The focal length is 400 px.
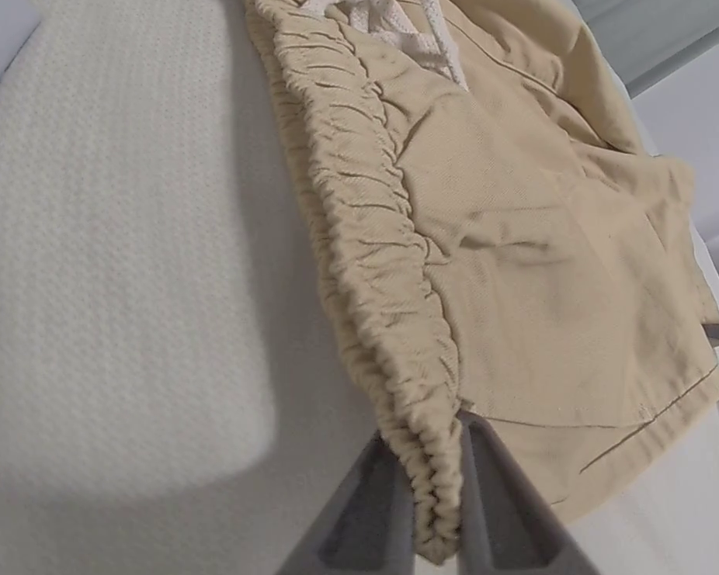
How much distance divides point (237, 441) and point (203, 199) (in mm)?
51

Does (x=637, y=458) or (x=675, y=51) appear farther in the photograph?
(x=675, y=51)

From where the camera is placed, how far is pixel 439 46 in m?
0.126

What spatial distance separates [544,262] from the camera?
0.124 meters

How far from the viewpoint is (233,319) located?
8.4 centimetres

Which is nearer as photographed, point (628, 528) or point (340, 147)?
point (340, 147)

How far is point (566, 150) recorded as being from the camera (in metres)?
0.214

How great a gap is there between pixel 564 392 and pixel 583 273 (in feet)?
0.146

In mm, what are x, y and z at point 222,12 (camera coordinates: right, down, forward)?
(-46, -82, 105)

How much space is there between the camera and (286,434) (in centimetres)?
8.3

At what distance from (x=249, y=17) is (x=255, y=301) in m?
0.088

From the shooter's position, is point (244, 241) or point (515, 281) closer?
point (244, 241)

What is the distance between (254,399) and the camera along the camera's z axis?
0.081m

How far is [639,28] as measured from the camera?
127.2cm

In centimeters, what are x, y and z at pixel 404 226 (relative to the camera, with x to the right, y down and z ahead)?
(1.1, -1.4, 9.4)

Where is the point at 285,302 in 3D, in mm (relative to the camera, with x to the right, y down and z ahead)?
(-17, 4, 94)

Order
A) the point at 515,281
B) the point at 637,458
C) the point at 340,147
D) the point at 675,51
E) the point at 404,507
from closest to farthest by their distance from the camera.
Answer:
the point at 404,507 → the point at 340,147 → the point at 515,281 → the point at 637,458 → the point at 675,51

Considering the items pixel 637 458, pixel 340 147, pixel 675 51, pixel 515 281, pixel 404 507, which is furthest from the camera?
pixel 675 51

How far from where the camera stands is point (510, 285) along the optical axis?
0.115 meters

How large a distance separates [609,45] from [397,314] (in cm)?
201.2

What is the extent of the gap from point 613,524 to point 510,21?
257 mm

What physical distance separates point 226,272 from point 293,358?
0.023 metres

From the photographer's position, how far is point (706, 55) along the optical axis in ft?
4.326
